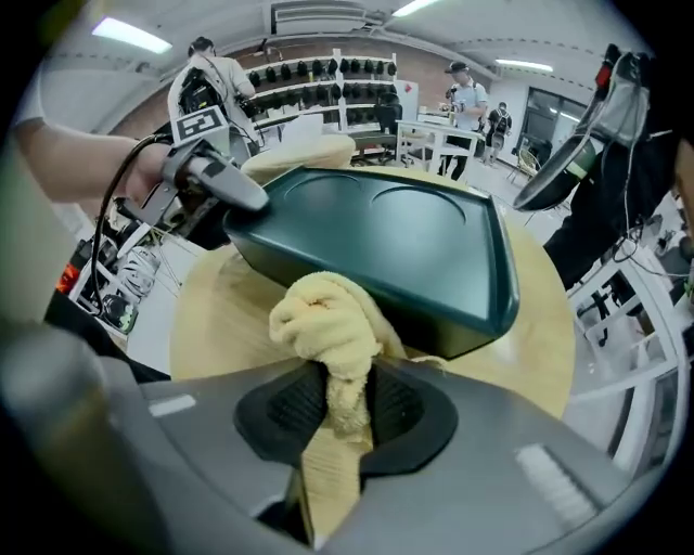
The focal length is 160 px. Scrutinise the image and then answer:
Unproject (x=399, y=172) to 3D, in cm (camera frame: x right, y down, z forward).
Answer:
(12.2, -24.3, 35.9)

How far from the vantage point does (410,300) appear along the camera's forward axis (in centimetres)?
9.5

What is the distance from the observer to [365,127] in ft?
8.200

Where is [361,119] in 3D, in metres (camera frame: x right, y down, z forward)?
(0.210, -2.792, 2.360)

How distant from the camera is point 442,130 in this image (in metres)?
1.077

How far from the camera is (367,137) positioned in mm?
1234

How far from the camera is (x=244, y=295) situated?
0.177 metres

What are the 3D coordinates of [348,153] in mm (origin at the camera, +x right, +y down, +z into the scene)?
(-3, -224, 270)

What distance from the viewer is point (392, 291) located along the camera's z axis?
9.8cm

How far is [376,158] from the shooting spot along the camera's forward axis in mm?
2860

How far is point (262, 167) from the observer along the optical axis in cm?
20.5

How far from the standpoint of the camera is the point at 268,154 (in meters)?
0.253
